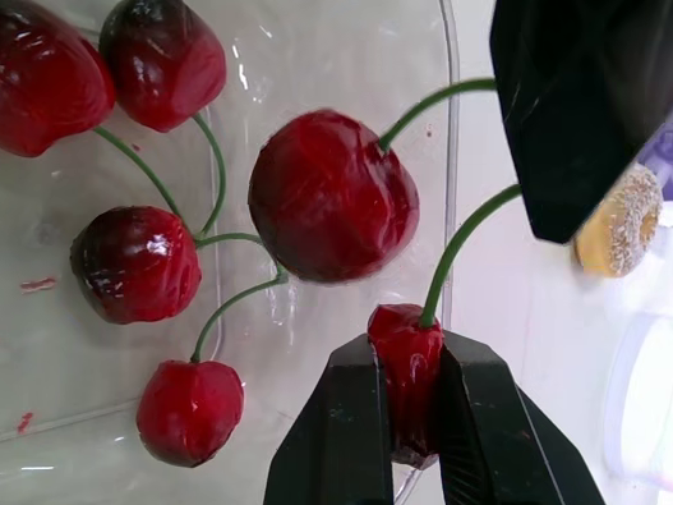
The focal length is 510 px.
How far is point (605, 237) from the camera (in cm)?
33.9
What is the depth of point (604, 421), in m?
0.440
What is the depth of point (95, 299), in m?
0.124
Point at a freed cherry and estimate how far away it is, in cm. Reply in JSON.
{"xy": [331, 198], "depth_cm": 8.2}
